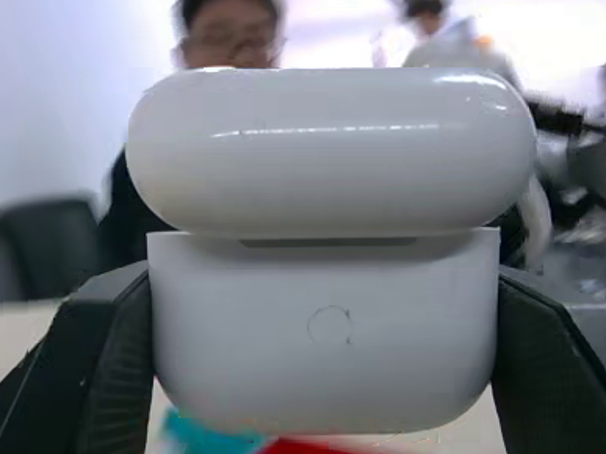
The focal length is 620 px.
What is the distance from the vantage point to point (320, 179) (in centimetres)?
7.7

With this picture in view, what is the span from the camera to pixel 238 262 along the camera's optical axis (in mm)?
86

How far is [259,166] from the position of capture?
7.7cm

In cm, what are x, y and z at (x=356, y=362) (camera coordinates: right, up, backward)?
(0.8, -2.0, -8.8)

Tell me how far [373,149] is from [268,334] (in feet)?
0.100

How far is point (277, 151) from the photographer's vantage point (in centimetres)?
7.7

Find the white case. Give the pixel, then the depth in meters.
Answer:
(329, 252), 0.086 meters

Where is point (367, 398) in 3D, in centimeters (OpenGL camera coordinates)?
(0.9, -2.5, -8.9)

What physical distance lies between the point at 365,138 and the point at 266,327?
30 millimetres

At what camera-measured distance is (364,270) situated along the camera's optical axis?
0.281ft

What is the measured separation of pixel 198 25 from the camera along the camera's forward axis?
36.90 inches

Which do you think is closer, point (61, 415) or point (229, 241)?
point (61, 415)

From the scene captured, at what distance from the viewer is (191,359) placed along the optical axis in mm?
88

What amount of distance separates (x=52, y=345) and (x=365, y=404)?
4.5 cm

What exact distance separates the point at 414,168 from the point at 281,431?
45mm

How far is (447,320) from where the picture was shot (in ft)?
0.282
